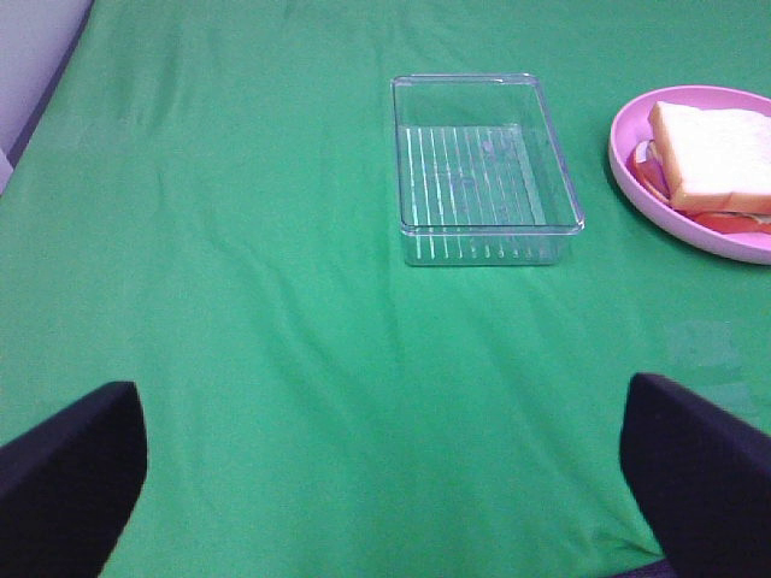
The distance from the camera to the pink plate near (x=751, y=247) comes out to forty-four centimetres.
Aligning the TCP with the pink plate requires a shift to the right.
